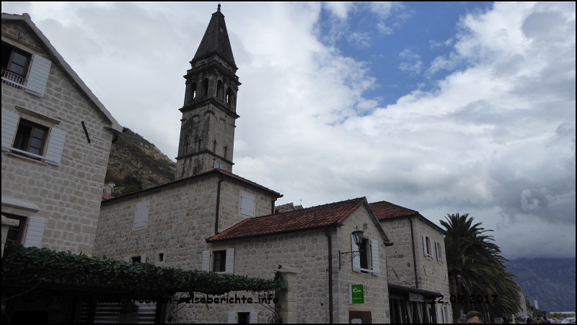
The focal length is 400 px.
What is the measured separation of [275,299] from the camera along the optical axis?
1352 centimetres

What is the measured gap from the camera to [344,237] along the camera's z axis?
1526cm

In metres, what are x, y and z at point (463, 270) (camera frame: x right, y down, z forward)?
(11.79, 7.30, 26.73)

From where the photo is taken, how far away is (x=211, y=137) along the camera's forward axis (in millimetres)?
37594

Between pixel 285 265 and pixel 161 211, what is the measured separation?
9078 millimetres

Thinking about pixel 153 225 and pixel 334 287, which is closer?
pixel 334 287

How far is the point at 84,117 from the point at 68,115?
590 millimetres

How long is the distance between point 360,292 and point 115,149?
6429 centimetres

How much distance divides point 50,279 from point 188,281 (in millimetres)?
3656

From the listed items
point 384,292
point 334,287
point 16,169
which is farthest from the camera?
point 384,292

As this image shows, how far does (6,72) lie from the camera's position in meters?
12.1

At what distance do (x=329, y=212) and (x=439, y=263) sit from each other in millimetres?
11845

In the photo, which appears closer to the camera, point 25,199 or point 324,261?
point 25,199

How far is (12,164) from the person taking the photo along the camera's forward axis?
11602mm

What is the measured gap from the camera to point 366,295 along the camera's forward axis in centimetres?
1568

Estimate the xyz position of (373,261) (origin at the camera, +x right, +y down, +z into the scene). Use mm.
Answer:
(3614, 4178, 16766)

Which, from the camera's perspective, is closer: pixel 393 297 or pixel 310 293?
pixel 310 293

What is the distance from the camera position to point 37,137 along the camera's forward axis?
1259 centimetres

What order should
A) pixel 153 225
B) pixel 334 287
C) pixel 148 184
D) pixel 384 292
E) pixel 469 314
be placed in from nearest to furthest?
pixel 469 314 < pixel 334 287 < pixel 384 292 < pixel 153 225 < pixel 148 184

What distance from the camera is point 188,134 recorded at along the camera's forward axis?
38.8m

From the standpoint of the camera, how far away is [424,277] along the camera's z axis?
22.0 metres

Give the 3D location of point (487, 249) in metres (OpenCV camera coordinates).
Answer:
(14.89, 6.51, 29.59)

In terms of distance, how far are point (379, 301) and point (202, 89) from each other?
96.9ft
